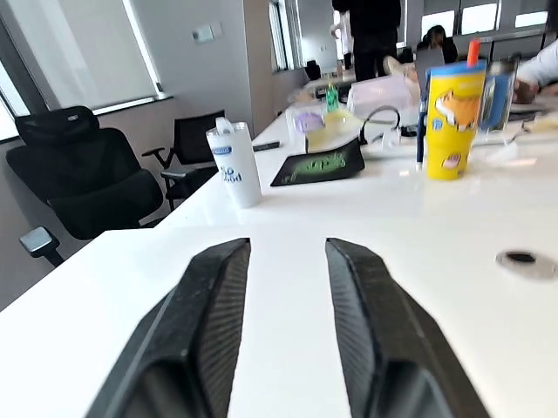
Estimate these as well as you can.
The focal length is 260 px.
(1) Along the viewing direction, how far away is the surface at (355, 171)? Reply in plain English.
Solution: I'd estimate 25 in.
(2) Of the two, the surface at (122, 356) and the surface at (404, 155), which one is farther back? Reply in plain English.
Solution: Farther: the surface at (404, 155)
(3) what is distance of the surface at (21, 301) to the camera
Reply in plain English.
Solution: It's 17 in away.
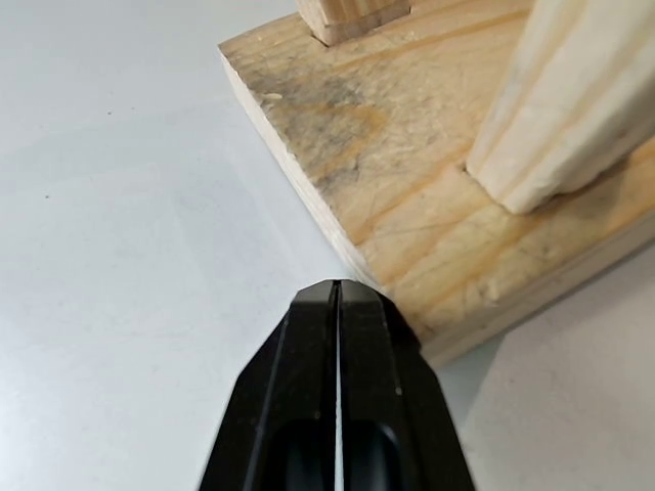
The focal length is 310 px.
(4) Along the viewing direction, how far away is the surface at (60, 381)? Reply in plain English.
Solution: I'd estimate 4 in.
(5) Of the two, the surface at (290, 117) and the surface at (158, 204), which one is farther back? Reply in plain English.
Solution: Farther: the surface at (158, 204)
(6) what is distance of the surface at (176, 279) to the camera
Reply in plain English.
Solution: It's 5 in away.
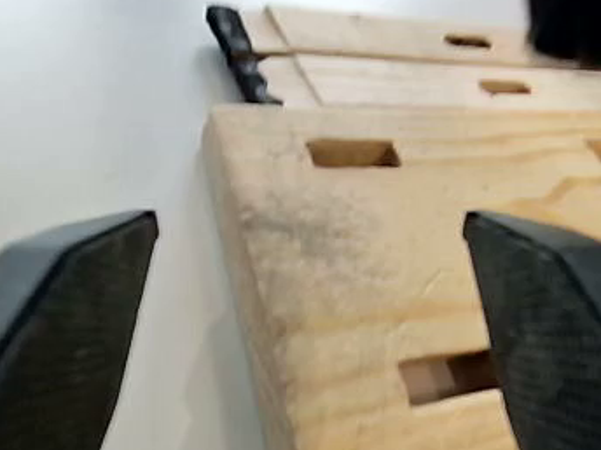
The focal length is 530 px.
(7) Along the viewing direction, how far away is the surface at (259, 210)? Reply in plain English.
Solution: I'd estimate 6 in.
(8) Of the two, the surface at (507, 56) and the surface at (374, 220), which one is farther back? Reply in plain English.
Solution: Farther: the surface at (507, 56)
(9) what is distance of the surface at (552, 318) to the camera
Reply in plain English.
Solution: It's 3 in away.
